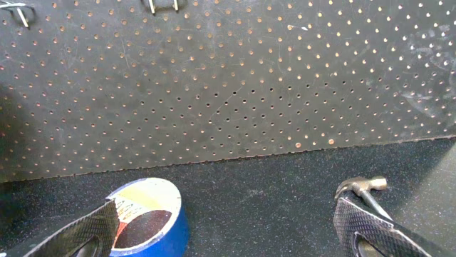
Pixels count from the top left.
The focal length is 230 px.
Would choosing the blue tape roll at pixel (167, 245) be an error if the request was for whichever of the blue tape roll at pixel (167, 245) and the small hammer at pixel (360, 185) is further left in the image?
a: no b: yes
a

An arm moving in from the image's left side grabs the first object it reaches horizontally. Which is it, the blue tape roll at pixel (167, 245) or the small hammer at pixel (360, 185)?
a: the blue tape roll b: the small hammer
a

